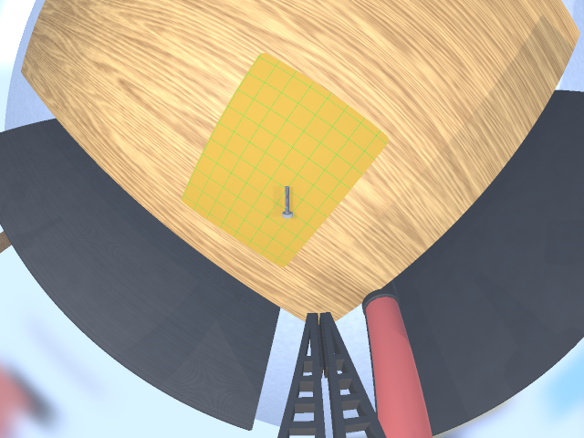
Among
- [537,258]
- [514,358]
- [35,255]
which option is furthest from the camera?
[35,255]

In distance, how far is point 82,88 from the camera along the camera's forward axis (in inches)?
13.95

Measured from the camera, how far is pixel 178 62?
33.0 centimetres

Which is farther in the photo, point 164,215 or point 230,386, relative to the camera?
point 230,386

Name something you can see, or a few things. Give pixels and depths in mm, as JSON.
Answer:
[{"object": "bolt", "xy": [286, 204], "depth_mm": 412}]

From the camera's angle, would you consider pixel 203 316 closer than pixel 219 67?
No

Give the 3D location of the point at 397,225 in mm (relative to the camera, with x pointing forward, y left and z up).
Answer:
(415, -202, -13)

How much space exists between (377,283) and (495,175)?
0.348 m

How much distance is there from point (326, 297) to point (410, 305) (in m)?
0.326

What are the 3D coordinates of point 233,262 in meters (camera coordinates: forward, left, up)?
(0.499, 0.130, -0.096)

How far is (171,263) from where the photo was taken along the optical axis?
0.735m

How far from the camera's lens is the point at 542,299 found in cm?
26.0

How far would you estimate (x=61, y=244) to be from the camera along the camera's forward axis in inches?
17.97

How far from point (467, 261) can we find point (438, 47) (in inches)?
21.65

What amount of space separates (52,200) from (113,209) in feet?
0.839

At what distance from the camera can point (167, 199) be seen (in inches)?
17.86

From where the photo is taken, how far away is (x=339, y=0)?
0.849 ft

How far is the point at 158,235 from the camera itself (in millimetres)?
776
